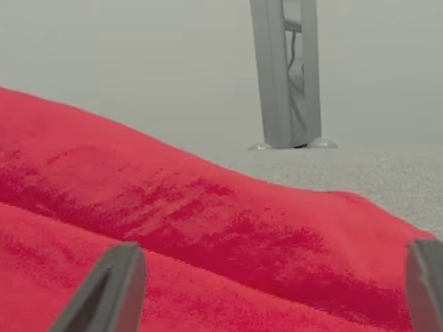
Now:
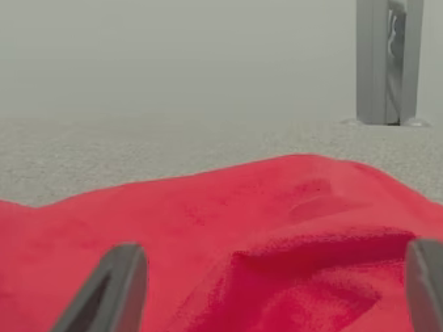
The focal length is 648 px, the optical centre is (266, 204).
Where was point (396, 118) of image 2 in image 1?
[303, 140]
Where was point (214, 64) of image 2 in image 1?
[119, 98]
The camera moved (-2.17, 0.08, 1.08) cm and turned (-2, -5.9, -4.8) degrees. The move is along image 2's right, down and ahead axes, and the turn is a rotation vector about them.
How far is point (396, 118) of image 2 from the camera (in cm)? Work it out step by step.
In image 1: (303, 140)
Lens distortion: small
Without the rotation = (303, 140) rotated by (2, 5.9, 4.8) degrees = (377, 122)
Parallax in x = 377 - 396 = -19 px
Pixels from centre = 377 - 266 = 111 px
Depth = (focal length × move right - pixels from centre × move ahead) / parallax = (648 × (-2.17) - 111 × 1.08) / (-19) = (-1406.16 - 119.88) / (-19) = -1526.04 / (-19) = 80.3 cm
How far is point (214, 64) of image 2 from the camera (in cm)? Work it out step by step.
In image 1: (119, 98)
Lens distortion: small
Without the rotation = (119, 98) rotated by (2, 5.9, 4.8) degrees = (197, 68)
Parallax in x = 197 - 214 = -17 px
Pixels from centre = 197 - 266 = -69 px
Depth = (focal length × move right - pixels from centre × move ahead) / parallax = (648 × (-2.17) - (-69) × 1.08) / (-17) = (-1406.16 - (-74.52)) / (-17) = -1331.64 / (-17) = 78.3 cm
